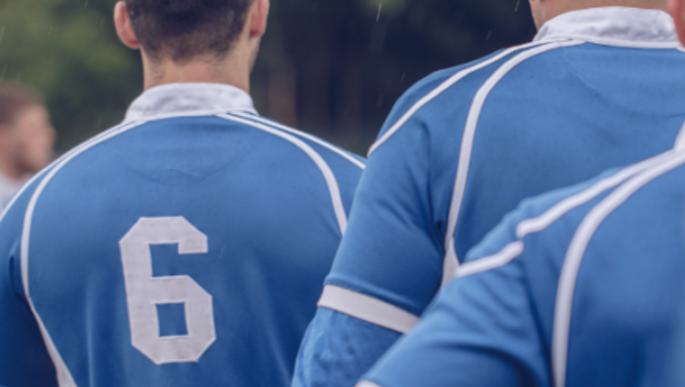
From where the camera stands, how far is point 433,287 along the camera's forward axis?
2.30 m

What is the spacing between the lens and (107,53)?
25.5m

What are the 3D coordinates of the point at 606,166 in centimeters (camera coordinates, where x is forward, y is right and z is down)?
(235, 47, -5)

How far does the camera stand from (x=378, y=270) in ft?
7.38

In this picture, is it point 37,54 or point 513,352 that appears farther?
point 37,54

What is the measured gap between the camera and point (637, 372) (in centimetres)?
158

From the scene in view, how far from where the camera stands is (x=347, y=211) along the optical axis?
9.67 feet

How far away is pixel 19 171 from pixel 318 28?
18635mm

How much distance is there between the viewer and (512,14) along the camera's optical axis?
24111 millimetres

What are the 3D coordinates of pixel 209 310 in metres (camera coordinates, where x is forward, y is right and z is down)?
(2.81, -0.28, 0.24)

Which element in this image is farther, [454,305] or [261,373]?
[261,373]

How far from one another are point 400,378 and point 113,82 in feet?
81.0

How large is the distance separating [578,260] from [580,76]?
91 centimetres

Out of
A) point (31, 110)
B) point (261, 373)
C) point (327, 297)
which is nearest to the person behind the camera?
point (327, 297)

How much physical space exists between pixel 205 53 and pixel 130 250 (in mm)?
487

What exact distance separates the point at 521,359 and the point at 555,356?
0.05 m

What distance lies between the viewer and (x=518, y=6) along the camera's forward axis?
24.1 meters

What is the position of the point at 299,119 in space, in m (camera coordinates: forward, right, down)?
(27.71, -0.87, -1.52)

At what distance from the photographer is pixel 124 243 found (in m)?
2.83

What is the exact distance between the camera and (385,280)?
7.38 ft

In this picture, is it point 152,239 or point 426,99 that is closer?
point 426,99

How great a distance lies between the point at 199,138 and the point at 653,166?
1430 mm

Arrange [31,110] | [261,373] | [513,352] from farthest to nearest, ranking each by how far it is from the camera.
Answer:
[31,110]
[261,373]
[513,352]
